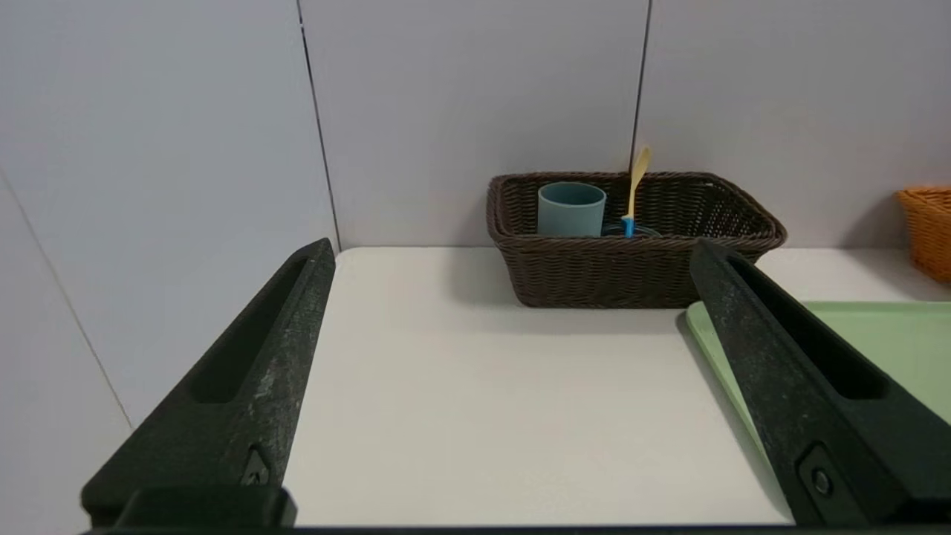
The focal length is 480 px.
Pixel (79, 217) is 20 cm above the tabletop.
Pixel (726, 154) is 13 cm above the tabletop.
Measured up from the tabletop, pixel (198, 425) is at 25 cm.
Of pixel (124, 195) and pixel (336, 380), pixel (336, 380) is lower.
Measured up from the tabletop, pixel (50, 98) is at 26 cm.
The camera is 30 cm above the tabletop.
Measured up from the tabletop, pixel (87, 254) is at 17 cm.
